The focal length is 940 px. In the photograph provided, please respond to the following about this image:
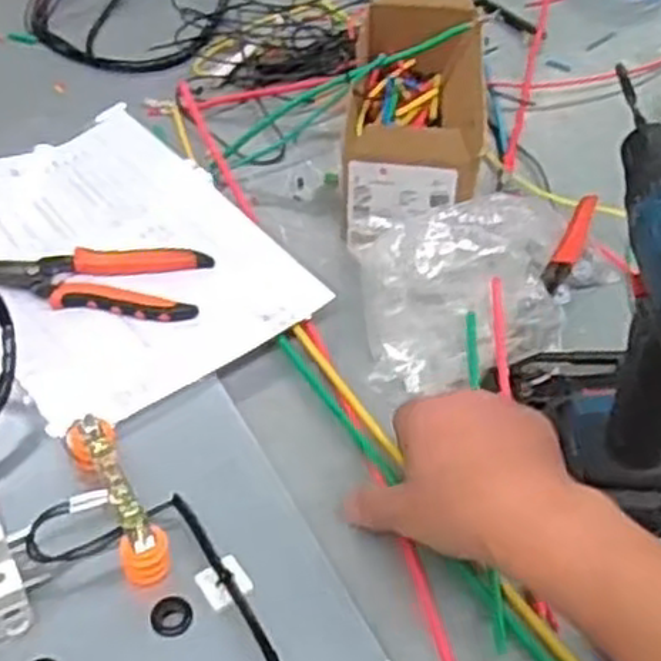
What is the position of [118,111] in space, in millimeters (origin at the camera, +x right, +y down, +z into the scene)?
(-184, -190, 806)

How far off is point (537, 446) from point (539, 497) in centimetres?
4.1

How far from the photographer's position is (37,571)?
52.4 centimetres

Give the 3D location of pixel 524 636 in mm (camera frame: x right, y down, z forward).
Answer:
(107, 168, 526)

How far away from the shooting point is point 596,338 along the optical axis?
0.66 metres

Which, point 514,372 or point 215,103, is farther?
point 215,103

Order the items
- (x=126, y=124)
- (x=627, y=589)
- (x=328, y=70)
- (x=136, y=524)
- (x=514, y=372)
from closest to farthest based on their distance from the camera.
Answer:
1. (x=627, y=589)
2. (x=136, y=524)
3. (x=514, y=372)
4. (x=126, y=124)
5. (x=328, y=70)

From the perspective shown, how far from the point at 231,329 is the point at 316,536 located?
0.545 feet

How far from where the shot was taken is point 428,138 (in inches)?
26.25

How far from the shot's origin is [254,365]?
640mm

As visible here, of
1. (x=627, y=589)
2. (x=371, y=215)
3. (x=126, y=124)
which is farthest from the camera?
(x=126, y=124)

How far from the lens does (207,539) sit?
1.757ft

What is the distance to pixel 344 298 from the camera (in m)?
0.68

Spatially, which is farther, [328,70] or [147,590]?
[328,70]

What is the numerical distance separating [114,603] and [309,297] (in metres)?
0.25

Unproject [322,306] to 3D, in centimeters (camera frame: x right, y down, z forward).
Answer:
(-0.6, -1.7, 66.5)

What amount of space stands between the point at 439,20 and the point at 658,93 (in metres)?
0.22

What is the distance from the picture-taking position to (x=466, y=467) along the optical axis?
1.548 ft

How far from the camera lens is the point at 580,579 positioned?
42.5 cm

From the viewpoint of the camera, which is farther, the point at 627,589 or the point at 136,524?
the point at 136,524

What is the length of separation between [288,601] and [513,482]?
148 mm

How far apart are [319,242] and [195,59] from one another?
0.27m

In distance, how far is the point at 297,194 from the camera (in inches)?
30.76
